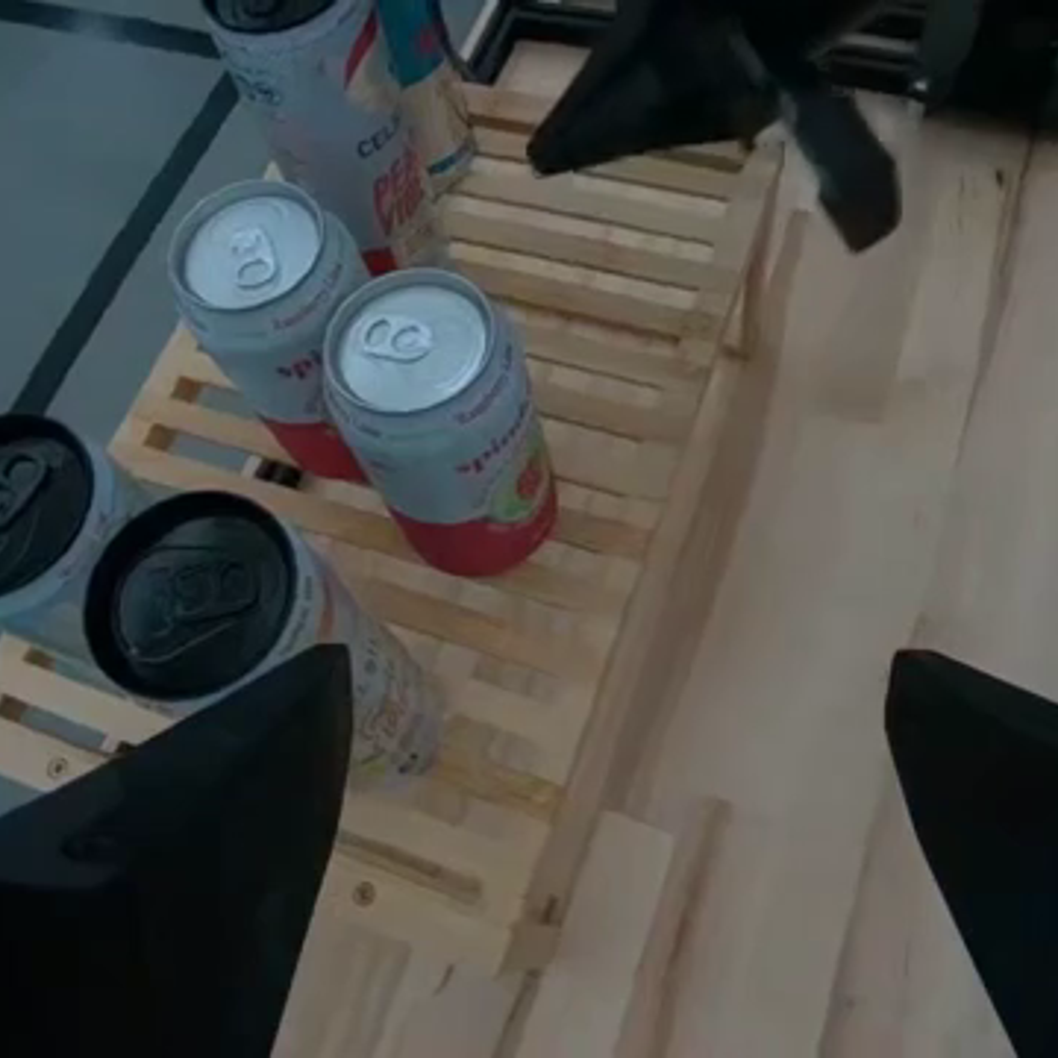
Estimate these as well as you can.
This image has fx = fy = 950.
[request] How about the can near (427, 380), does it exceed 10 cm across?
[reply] No
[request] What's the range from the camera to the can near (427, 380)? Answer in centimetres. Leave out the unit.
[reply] 28.6
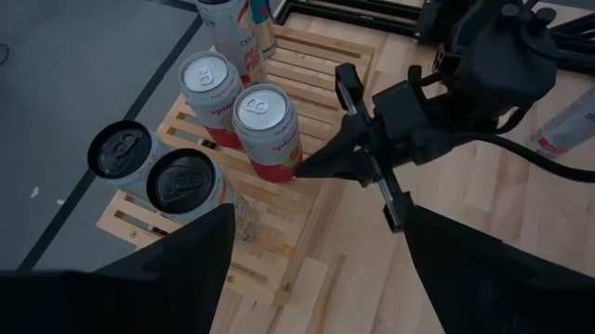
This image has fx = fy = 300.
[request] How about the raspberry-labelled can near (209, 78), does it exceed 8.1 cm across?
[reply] No
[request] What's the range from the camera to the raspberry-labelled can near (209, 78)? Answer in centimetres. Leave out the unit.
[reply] 31.2
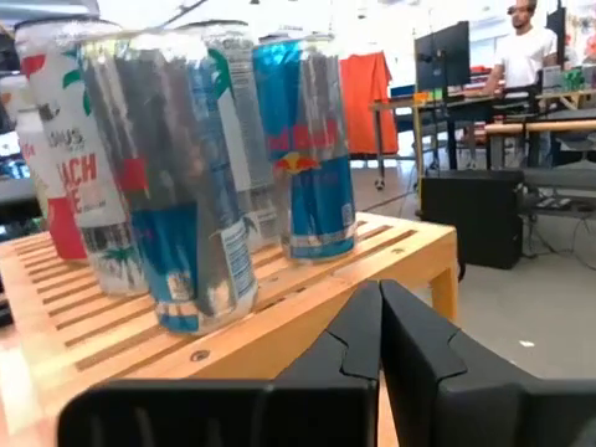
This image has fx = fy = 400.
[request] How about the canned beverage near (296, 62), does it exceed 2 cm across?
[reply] Yes
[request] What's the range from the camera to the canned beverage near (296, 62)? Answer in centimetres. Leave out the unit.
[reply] 22.6
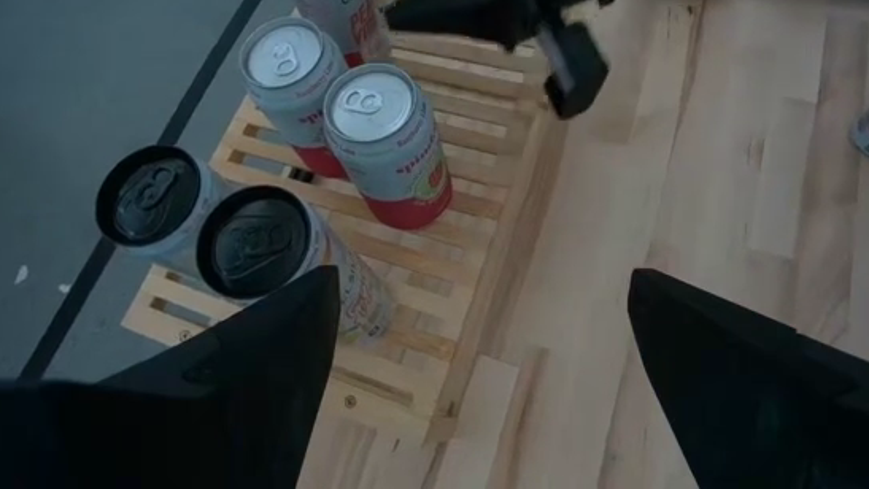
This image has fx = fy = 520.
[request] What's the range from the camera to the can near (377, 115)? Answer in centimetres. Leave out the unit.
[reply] 28.9
